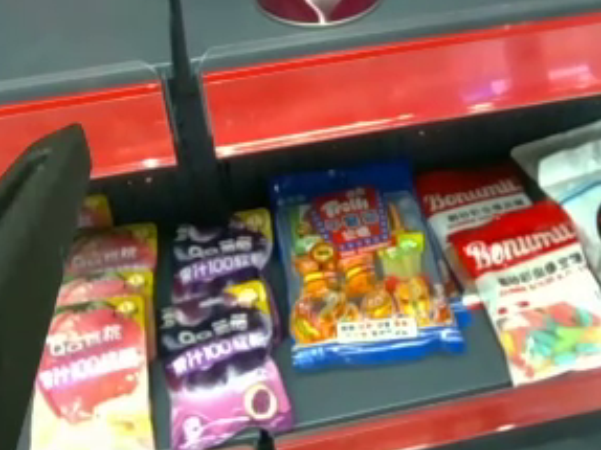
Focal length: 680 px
Could you tell me the width of the blue packet at pixel (x=371, y=304)?
around 15.4 cm
Estimate the physical length of the red-and-white packet at pixel (x=520, y=254) from the picture.
around 16.4 cm
Ignore everything else; how wide is the red-and-white packet at pixel (x=520, y=254)?
around 11.1 cm
